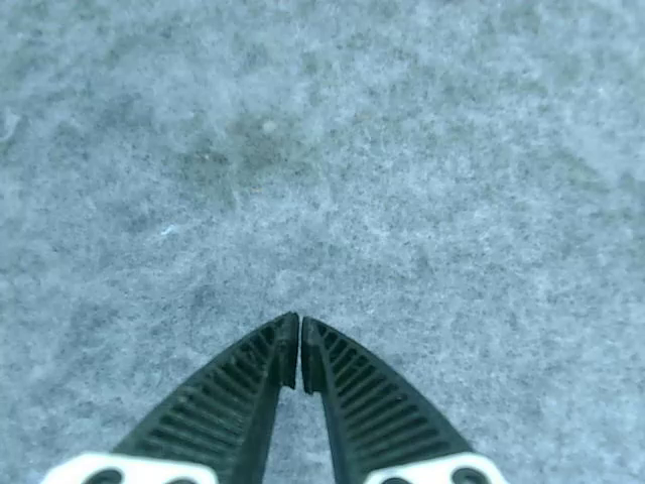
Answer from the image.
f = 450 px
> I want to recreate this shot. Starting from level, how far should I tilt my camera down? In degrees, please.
~79°
